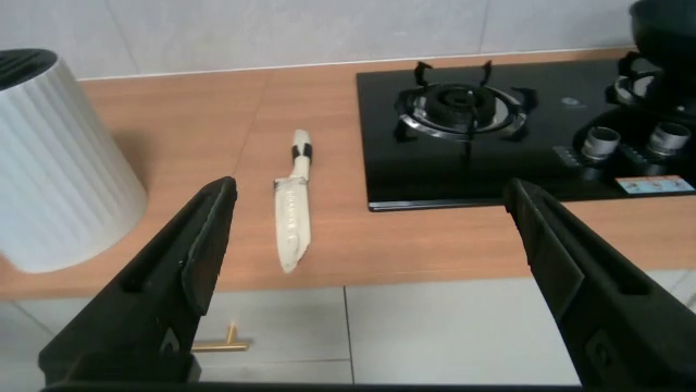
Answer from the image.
**Question:** The holder seen at <54, 163> or the spot at <54, 43>, which one's closer?
**Answer:** holder seen at <54, 163>

**Question:** From the camera, how far is the spot at <243, 106> in metres? Roughly is fine. Number only.
**Answer:** 0.64

**Question:** Which one is more in the foreground, the knife seen at <293, 201> or the spot at <510, 73>?
**Answer:** knife seen at <293, 201>

